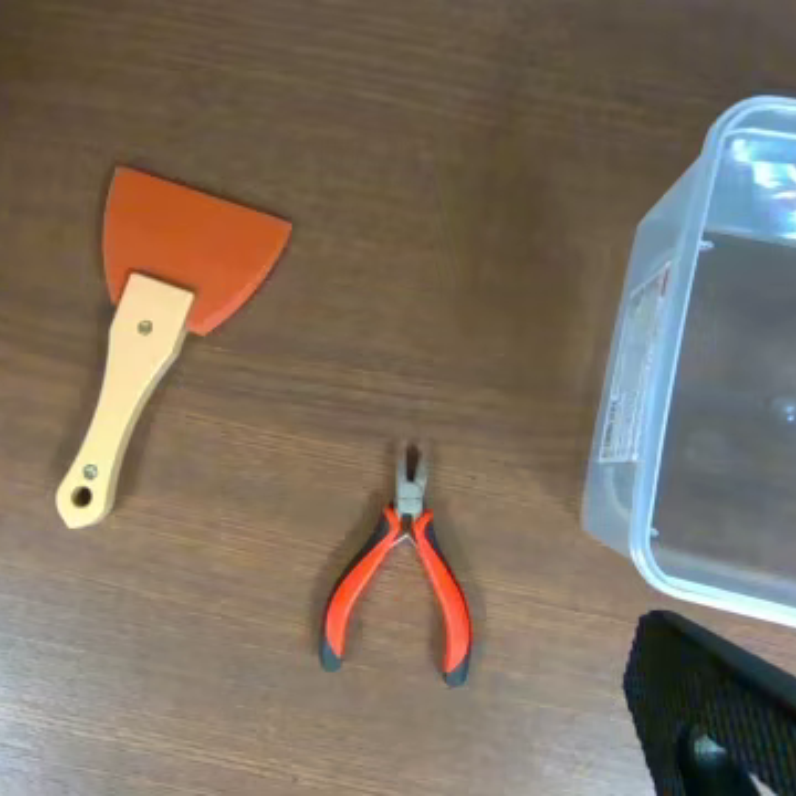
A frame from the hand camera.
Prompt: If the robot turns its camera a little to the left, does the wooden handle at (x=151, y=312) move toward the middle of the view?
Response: yes

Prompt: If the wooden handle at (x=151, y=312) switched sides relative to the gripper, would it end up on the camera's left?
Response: no

